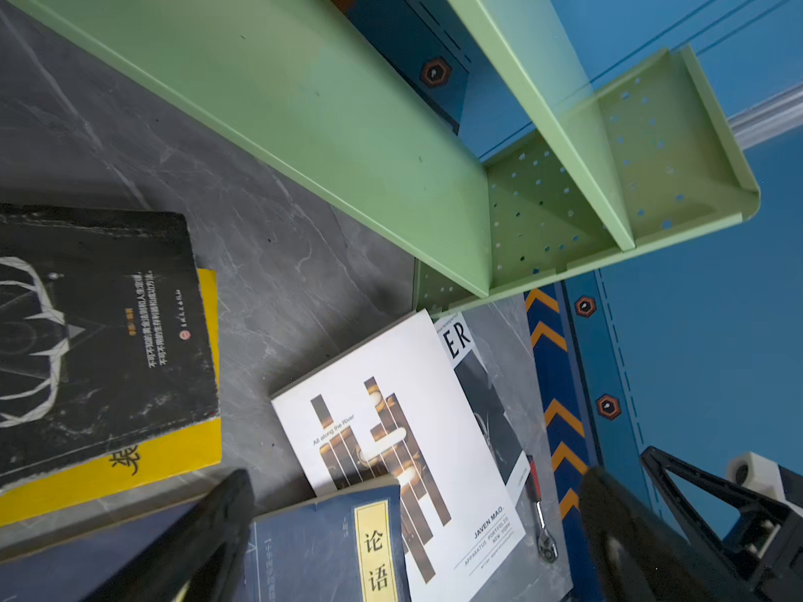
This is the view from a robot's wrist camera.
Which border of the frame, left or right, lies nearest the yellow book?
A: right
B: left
B
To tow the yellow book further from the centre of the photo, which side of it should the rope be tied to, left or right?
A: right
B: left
B
